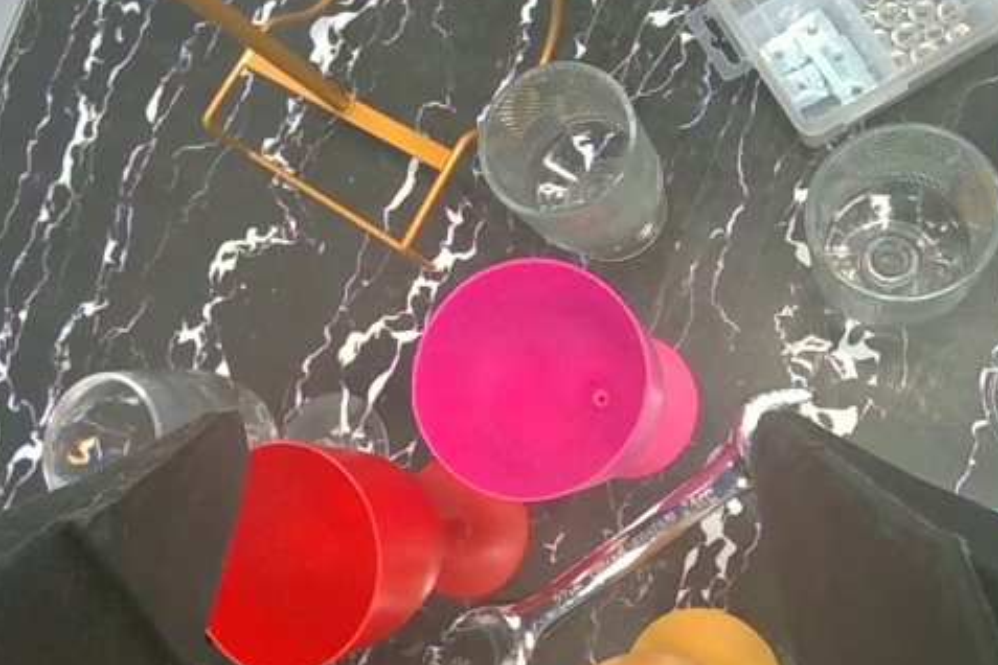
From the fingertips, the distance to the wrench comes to 34.3 cm.
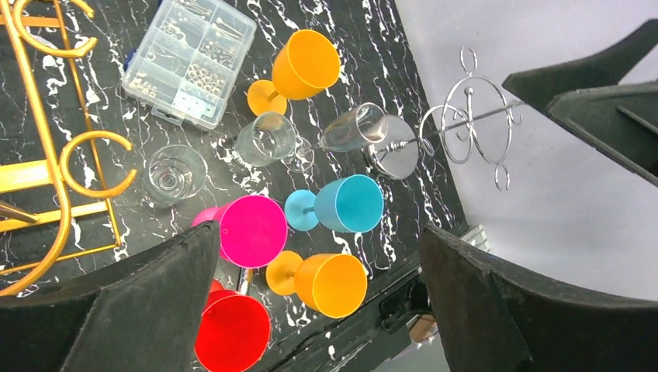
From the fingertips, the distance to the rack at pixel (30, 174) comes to 13.9 cm.
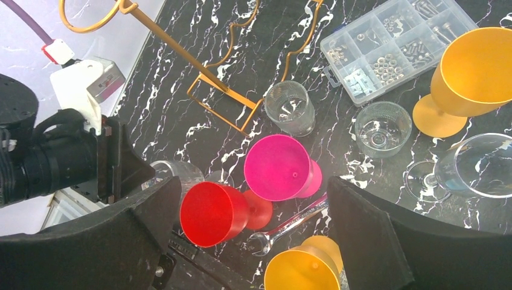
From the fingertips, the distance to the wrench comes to 35.7 cm.
